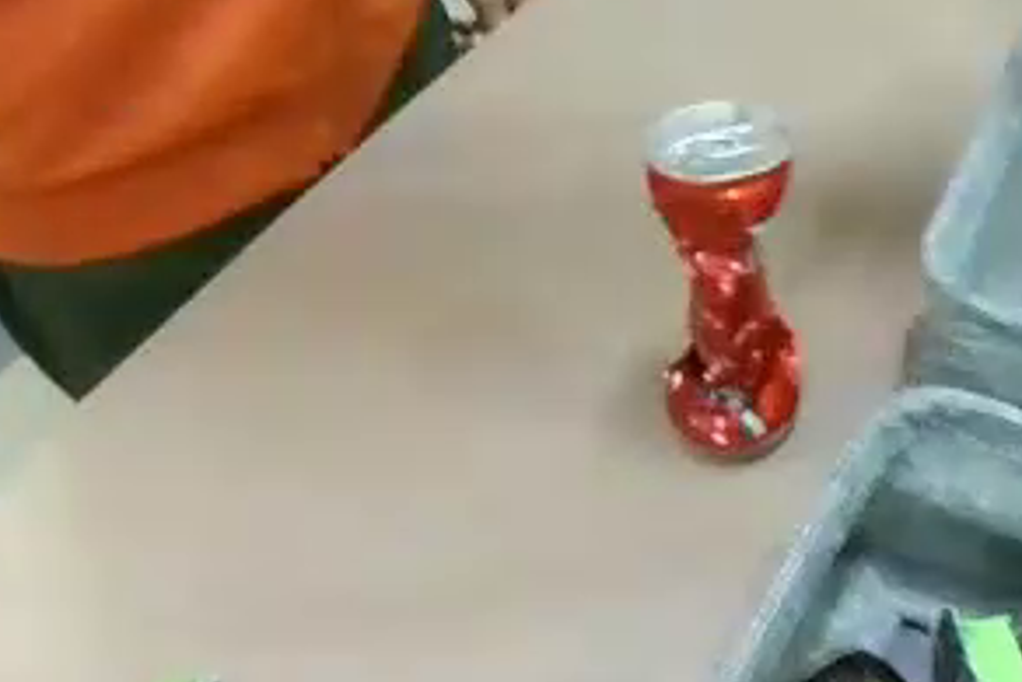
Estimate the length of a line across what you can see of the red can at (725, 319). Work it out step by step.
Physical size ≈ 13.2 cm
Endpoints: (716, 102), (732, 459)
Size in the image = sqrt((732 - 716)^2 + (459 - 102)^2) = 357 px
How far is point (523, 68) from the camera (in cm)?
68.9
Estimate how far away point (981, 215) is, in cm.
44.7
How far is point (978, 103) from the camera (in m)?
0.631
